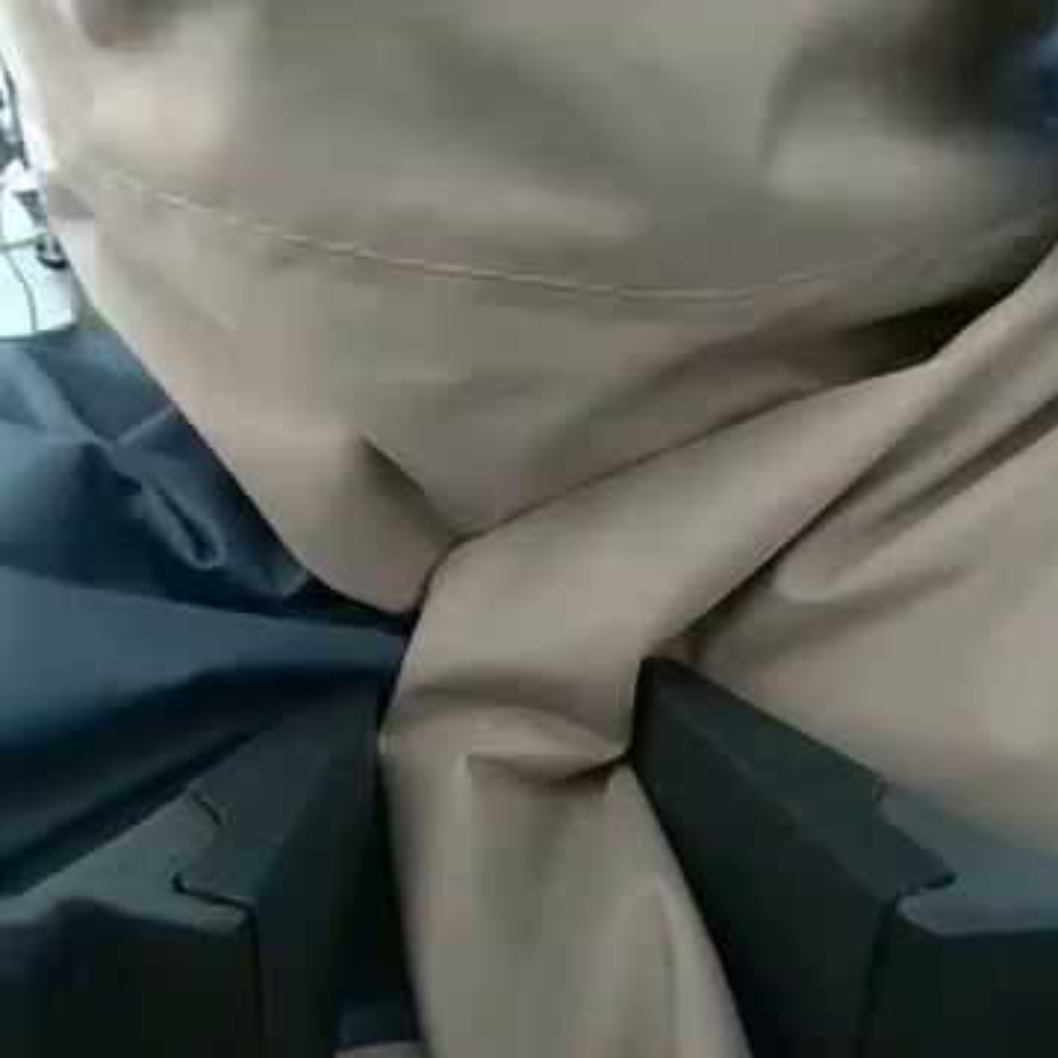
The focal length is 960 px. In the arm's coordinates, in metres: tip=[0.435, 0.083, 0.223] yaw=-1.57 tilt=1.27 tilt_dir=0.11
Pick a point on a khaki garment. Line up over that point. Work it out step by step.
Khaki garment: pixel (655, 349)
Going straight down, the gripper lands at: (520, 706)
Offset right in the picture: about 0.025 m
Offset up in the picture: about 0.014 m
Picture right, in the arm's axes = (cos(yaw), sin(yaw)) = (cos(-1.57), sin(-1.57)) = (0.001, -1.000)
Picture up, in the arm's axes = (-sin(yaw), cos(yaw)) = (1.000, 0.001)
Move = offset right * picture right + offset up * picture up = 0.025 * (0.001, -1.000) + 0.014 * (1.000, 0.001) = (0.014, -0.025) m
Target = tip + move = (0.435, 0.083) + (0.014, -0.025) = (0.449, 0.058) m
Length of the move = sqrt(0.014^2 + (-0.025)^2) = 0.029 m
Lined up already (within 0.02 m)? 0.029 >= 0.02, so no
